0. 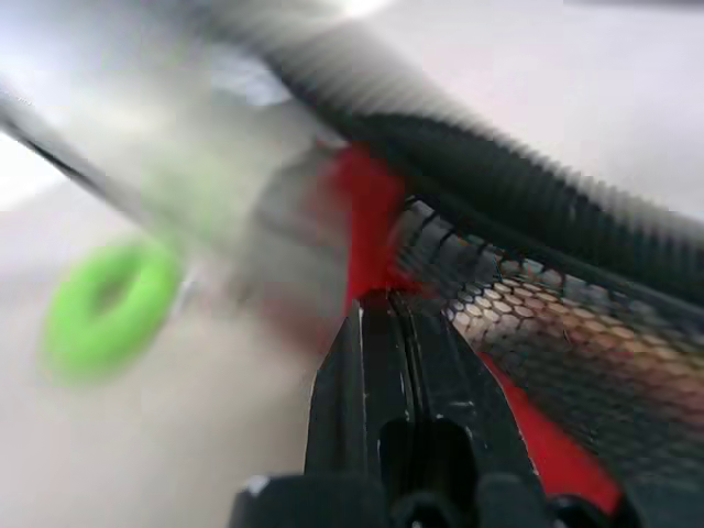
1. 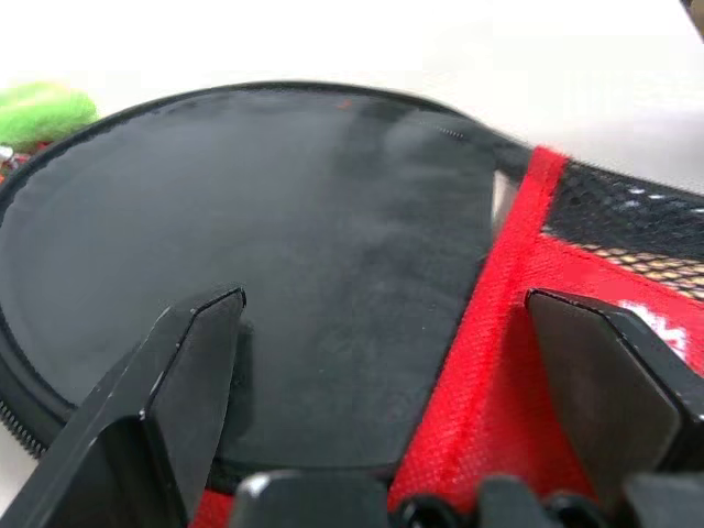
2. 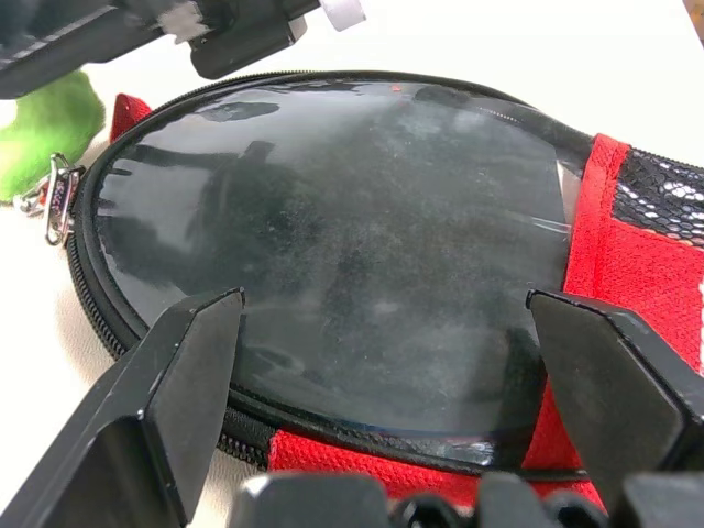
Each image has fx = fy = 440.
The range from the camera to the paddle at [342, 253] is 124 millimetres.
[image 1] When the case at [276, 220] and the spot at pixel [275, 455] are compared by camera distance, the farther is the case at [276, 220].
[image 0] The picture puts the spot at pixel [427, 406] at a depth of 61 millimetres.
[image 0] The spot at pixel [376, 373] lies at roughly 65 millimetres from the camera.
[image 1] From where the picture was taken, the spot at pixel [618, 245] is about 120 millimetres away.
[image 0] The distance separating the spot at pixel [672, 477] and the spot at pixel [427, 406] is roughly 119 millimetres.
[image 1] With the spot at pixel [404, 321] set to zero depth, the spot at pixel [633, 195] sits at 26 millimetres.
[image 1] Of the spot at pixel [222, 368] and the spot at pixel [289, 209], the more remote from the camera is the spot at pixel [289, 209].
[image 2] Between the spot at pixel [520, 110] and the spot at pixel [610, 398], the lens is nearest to the spot at pixel [610, 398].
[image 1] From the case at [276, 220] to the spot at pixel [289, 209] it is 6 millimetres.
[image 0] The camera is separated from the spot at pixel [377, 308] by 80 millimetres.
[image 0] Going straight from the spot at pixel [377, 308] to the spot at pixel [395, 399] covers 21 millimetres.
